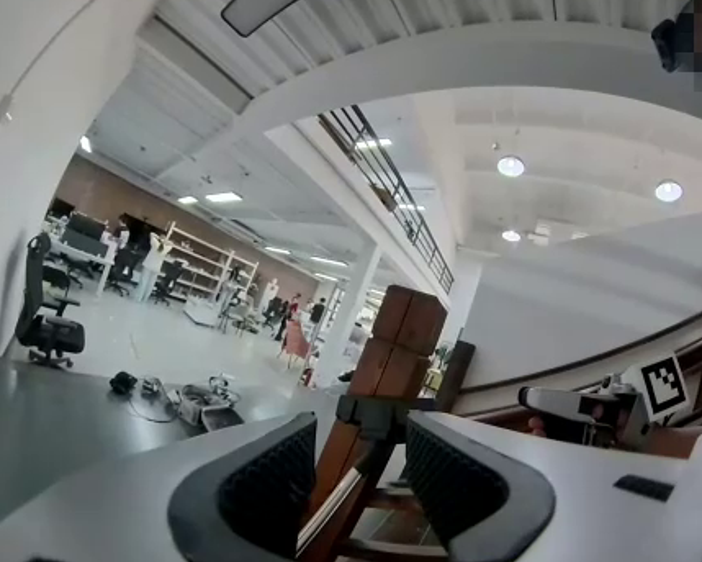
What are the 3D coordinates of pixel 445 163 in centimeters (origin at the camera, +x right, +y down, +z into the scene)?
(217.7, -276.8, 524.7)

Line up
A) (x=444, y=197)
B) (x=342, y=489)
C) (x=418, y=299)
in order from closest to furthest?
(x=342, y=489)
(x=418, y=299)
(x=444, y=197)

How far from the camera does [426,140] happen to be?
4.46 metres

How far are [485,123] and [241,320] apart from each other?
672.7 cm

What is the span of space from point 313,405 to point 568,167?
6698 millimetres

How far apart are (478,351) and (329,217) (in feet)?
9.81

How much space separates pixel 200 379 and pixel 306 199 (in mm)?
2907

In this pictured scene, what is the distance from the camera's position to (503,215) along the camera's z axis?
6.45 metres

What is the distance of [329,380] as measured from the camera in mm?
3639

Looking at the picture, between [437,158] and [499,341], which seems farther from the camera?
[437,158]

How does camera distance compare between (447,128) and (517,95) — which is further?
(447,128)

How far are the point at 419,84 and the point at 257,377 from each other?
12.507 ft

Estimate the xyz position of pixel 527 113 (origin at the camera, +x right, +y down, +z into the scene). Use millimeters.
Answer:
(3295, -3229, 3577)

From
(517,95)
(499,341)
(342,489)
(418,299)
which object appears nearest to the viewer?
(342,489)

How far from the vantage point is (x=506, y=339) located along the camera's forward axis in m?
1.70

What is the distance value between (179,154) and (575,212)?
8532 mm

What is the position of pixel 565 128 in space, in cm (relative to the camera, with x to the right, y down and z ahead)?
(400.8, -296.6, 335.8)

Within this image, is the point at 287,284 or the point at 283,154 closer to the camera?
the point at 283,154

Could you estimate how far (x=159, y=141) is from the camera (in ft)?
10.06

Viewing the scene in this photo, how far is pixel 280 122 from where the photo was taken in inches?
70.77

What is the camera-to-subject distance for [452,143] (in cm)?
511.7

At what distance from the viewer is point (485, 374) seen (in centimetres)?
169.4

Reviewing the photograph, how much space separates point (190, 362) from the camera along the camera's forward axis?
287.9 cm
